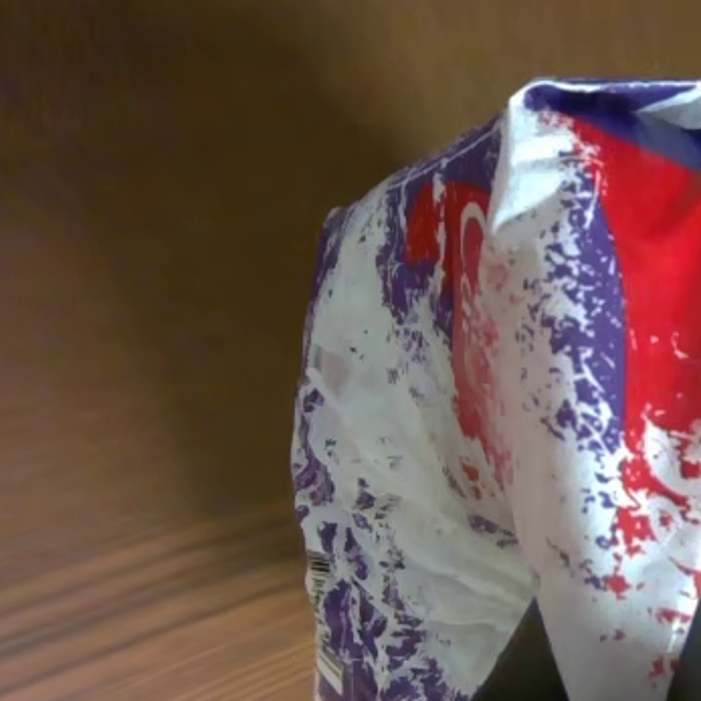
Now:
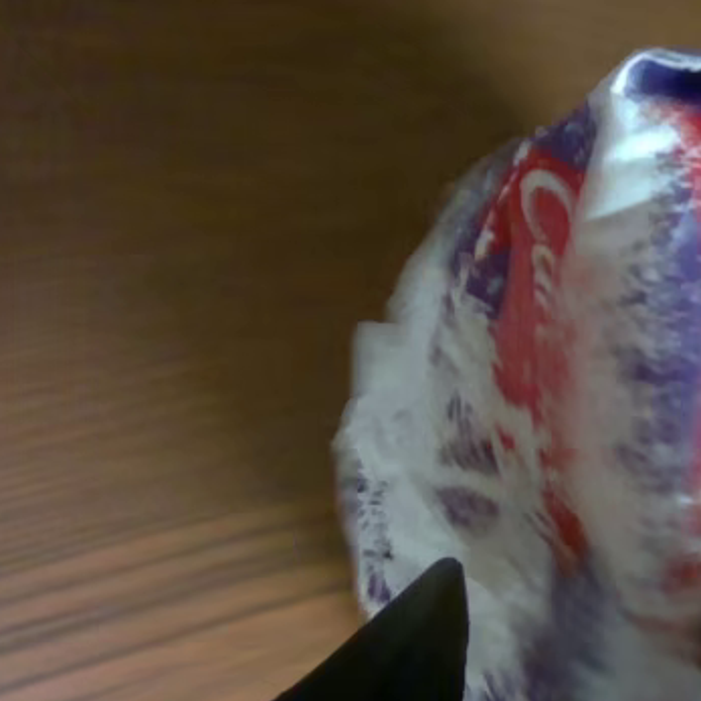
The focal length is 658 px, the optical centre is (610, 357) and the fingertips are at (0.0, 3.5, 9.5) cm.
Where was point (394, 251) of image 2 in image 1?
[306, 278]
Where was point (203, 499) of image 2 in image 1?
[151, 518]
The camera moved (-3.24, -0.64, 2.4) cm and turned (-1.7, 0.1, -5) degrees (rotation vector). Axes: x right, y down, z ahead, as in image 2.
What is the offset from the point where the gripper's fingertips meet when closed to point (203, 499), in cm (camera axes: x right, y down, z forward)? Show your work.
In image 1: (151, 518)
Lens distortion: small
Without the rotation = (151, 518) rotated by (1.7, -0.1, 5) degrees = (141, 457)
Disparity in x = 141 - 203 = -62 px
Pixels from centre = 141 - 610 = -469 px
Depth = (focal length * move right - pixels from centre * move ahead) / disparity = (658 * (-3.24) - (-469) * 2.4) / (-62) = (-2131.92 - (-1125.6)) / (-62) = -1006.32 / (-62) = 16.2 cm
Right of the camera = (x - centre x) * depth / focal length = (203 - 610) * 16.2 / 658 = -10.0 cm
Down from the camera = (y - centre y) * depth / focal length = (499 - 357) * 16.2 / 658 = 3.5 cm
From the fingertips = (right, down, depth) - fingertips = (-10.0, 3.5, 16.2) - (0.0, 3.5, 9.5) = (-10.0, 0.0, 6.7) cm
Would closing now pinch that exact spot? no
